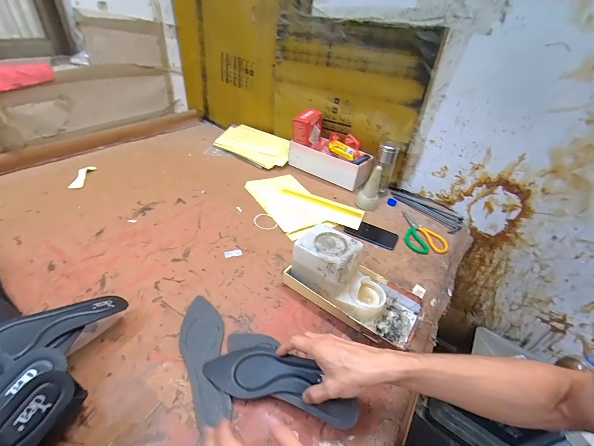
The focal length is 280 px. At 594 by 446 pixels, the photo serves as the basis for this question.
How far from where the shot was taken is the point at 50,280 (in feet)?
1.93

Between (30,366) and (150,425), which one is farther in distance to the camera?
(150,425)

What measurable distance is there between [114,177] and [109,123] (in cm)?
32.4

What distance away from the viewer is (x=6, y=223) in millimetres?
714

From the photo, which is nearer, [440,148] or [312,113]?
[440,148]

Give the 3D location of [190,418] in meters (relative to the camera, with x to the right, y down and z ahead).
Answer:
(-0.155, 0.286, 0.414)

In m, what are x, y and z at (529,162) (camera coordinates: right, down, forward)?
(0.658, -0.172, 0.801)

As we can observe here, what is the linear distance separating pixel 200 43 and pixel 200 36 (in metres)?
0.03

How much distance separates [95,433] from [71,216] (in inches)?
22.69

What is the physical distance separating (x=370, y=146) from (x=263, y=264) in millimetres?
610

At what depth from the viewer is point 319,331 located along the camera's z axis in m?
0.55

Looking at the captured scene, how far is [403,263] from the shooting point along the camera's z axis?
0.73 m

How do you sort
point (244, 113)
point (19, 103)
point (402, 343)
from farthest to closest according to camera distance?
1. point (244, 113)
2. point (19, 103)
3. point (402, 343)

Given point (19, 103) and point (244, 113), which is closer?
point (19, 103)

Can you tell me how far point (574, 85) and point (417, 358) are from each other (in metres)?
0.81

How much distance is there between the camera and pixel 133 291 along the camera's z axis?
0.59 meters

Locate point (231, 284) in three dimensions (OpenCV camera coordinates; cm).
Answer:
(-14.4, 13.5, 62.4)

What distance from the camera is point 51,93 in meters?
0.93

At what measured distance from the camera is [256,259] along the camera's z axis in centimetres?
69.0

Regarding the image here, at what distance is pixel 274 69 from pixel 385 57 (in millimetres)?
421

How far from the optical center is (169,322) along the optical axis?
21.11 inches

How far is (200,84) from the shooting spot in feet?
4.34

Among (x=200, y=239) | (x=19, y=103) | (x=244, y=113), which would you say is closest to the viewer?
(x=200, y=239)
